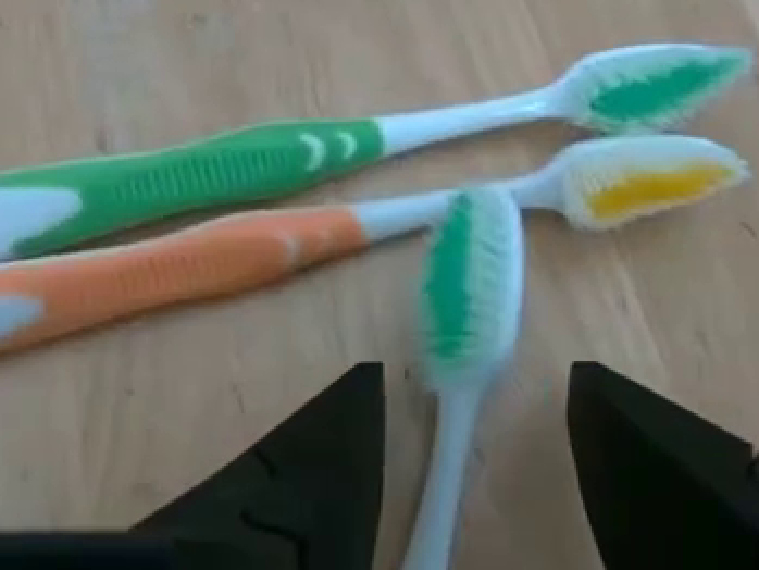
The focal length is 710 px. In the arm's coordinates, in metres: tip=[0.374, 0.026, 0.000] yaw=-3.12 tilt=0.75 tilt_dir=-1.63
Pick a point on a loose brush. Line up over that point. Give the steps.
Loose brush: at (457, 344)
Going straight down, the gripper lands at: (475, 388)
Offset right in the image ≈ -0.004 m
Offset up in the image ≈ 0.003 m
Image right, in the arm's axes = (cos(yaw), sin(yaw)) = (cos(-3.12), sin(-3.12)) = (-1.000, -0.022)
Image up, in the arm's axes = (-sin(yaw), cos(yaw)) = (0.022, -1.000)
Move = offset right · image right + offset up · image up = -0.004 · (-1.000, -0.022) + 0.003 · (0.022, -1.000) = (0.004, -0.003) m
Target = tip + move = (0.374, 0.026) + (0.004, -0.003) = (0.378, 0.023) m
Length of the move = √(0.004² + (-0.003)²) = 0.005 m
Already lined up (within 0.02 m)? 0.005 < 0.02, so yes
